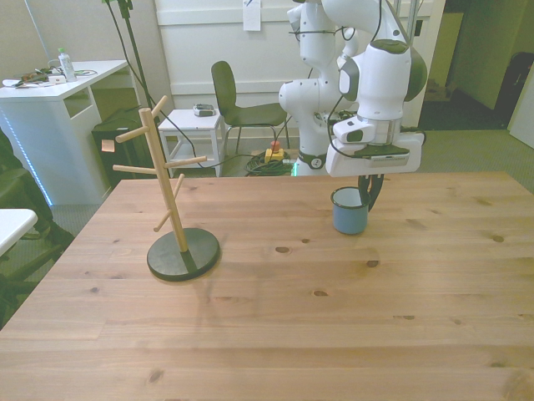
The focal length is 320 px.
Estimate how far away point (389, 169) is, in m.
0.683
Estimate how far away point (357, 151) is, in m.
0.660
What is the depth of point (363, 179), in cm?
69.7
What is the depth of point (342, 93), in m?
0.675
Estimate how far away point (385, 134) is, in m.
0.616
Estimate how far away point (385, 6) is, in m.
0.715
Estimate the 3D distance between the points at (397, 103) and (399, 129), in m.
0.056
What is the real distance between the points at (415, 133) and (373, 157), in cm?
9.8
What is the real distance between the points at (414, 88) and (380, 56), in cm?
15.1
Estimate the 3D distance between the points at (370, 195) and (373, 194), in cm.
0.6
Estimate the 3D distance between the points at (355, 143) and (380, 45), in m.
0.175
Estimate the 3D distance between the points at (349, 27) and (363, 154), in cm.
33.4
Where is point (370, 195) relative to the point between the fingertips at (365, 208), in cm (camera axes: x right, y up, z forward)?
0.2, 3.1, -2.9
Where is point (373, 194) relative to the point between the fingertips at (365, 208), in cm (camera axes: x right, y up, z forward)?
0.7, 3.2, -3.1
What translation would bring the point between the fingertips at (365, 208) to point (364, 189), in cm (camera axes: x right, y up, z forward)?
-1.6, 4.3, -3.9
